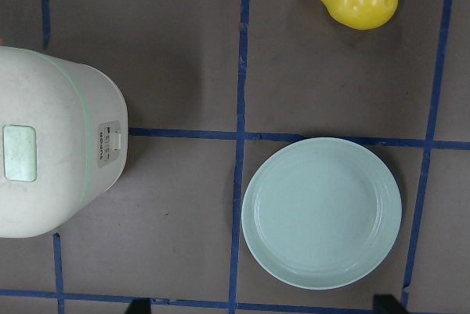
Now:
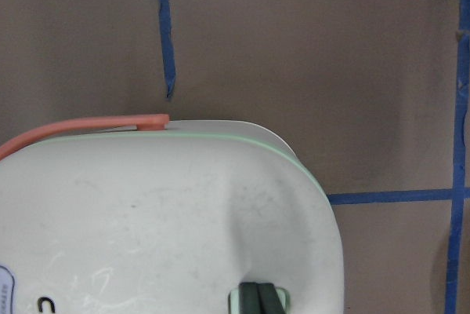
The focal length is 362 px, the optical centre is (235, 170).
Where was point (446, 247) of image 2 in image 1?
[232, 174]
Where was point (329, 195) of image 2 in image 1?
[154, 129]
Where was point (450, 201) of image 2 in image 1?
[235, 141]
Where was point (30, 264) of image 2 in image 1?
out of view
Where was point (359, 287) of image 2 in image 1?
[174, 199]
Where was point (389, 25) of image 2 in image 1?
[195, 14]
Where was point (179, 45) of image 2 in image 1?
[54, 10]
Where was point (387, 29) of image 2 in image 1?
[193, 16]
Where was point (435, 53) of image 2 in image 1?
[225, 37]
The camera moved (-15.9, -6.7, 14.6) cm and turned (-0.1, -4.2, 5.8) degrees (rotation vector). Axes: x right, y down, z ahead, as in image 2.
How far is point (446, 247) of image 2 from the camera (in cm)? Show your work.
In image 1: (232, 174)
Lens distortion: small
Corrected for the turn = (232, 174) rotated by (0.1, 4.2, -5.8) degrees = (259, 172)
Shift in x = 259 − 446 = -187 px
Pixels from centre = 259 − 235 = 24 px
Depth = (focal length × move right − pixels from centre × move ahead) ÷ shift = (362 × (-15.9) − 24 × 14.6) ÷ (-187) = (-5755.8 − 350.4) ÷ (-187) = -6106.2 ÷ (-187) = 32.7 cm
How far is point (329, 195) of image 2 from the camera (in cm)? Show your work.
In image 1: (154, 129)
Lens distortion: small
Corrected for the turn = (154, 129) rotated by (0.1, 4.2, -5.8) degrees = (178, 136)
Shift in x = 178 − 329 = -151 px
Pixels from centre = 178 − 235 = -57 px
Depth = (focal length × move right − pixels from centre × move ahead) ÷ shift = (362 × (-15.9) − (-57) × 14.6) ÷ (-151) = (-5755.8 − (-832.2)) ÷ (-151) = -4923.6 ÷ (-151) = 32.6 cm
